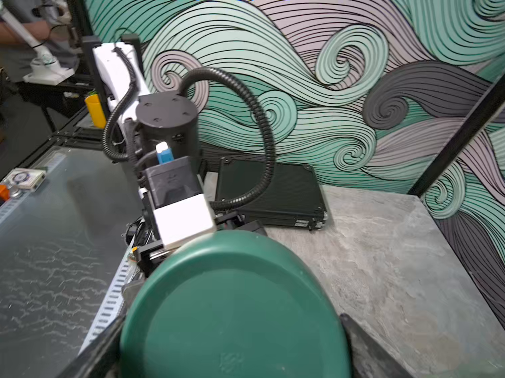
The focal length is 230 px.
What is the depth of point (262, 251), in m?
0.078
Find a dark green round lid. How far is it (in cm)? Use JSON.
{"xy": [233, 331], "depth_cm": 7.7}
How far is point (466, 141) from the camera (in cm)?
62.4
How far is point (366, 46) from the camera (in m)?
0.528
